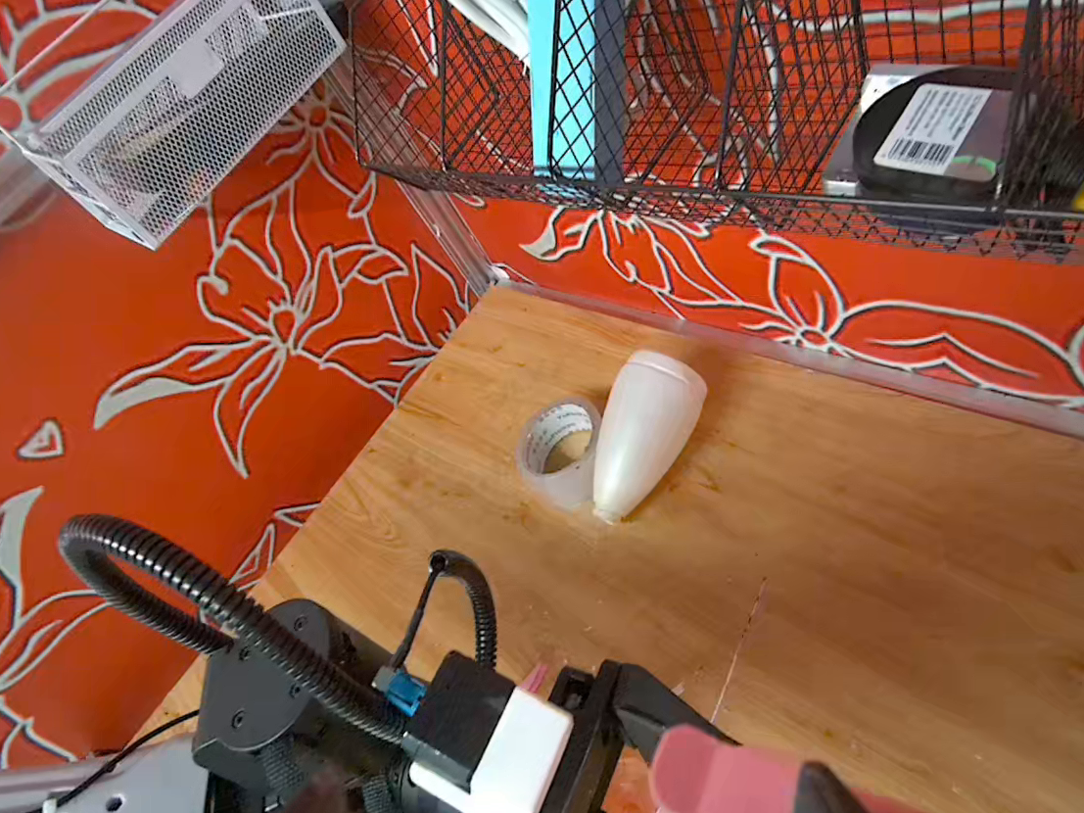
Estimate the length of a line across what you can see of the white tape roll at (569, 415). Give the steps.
Actual size: about 10.1 cm
Edge pixels: (550, 502), (561, 401)
Apparent size = sqrt((561 - 550)^2 + (502 - 401)^2) = 102 px
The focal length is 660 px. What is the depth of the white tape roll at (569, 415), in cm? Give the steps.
Depth = focal length * actual size / apparent size = 660 * 10.1 / 102 = 65.4 cm
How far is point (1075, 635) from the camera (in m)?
0.41
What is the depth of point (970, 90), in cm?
29.2
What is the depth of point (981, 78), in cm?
29.4
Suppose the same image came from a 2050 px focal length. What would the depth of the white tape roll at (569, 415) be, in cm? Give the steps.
Depth = focal length * actual size / apparent size = 2050 * 10.1 / 102 = 203.0 cm
